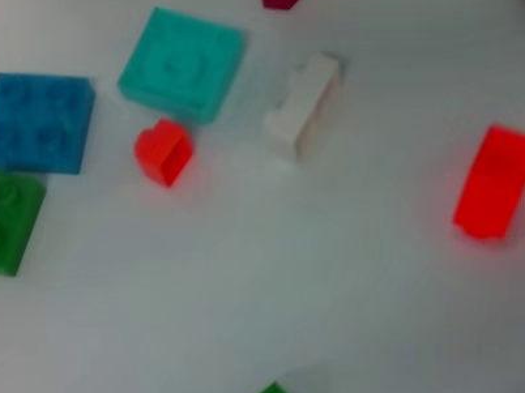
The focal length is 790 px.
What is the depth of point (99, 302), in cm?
24.8
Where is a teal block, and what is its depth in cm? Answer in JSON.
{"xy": [184, 62], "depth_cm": 26.4}
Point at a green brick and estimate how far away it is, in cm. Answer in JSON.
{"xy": [12, 199], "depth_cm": 25.1}
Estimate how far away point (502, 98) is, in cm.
26.1
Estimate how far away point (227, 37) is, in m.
0.266
